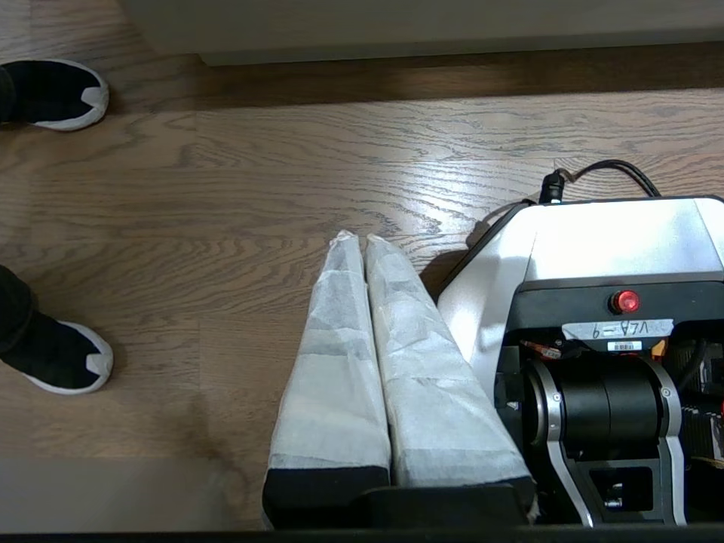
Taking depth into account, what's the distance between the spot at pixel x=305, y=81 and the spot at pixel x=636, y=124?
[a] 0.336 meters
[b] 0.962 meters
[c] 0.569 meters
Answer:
c
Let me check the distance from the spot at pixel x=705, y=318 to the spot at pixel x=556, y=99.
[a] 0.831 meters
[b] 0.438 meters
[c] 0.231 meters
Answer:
b
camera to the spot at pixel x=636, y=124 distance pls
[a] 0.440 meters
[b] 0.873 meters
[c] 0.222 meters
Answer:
b
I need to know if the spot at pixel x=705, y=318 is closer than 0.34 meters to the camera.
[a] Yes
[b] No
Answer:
b
